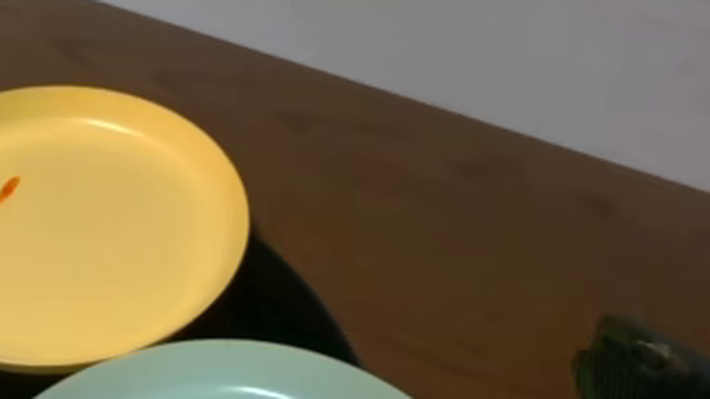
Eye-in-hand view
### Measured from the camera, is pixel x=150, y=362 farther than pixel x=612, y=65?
nope

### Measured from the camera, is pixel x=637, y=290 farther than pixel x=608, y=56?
nope

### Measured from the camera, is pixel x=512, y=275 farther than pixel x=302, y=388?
yep

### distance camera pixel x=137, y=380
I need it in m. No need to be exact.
0.27 meters

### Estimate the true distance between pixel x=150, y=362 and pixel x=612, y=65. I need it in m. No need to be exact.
0.42 meters

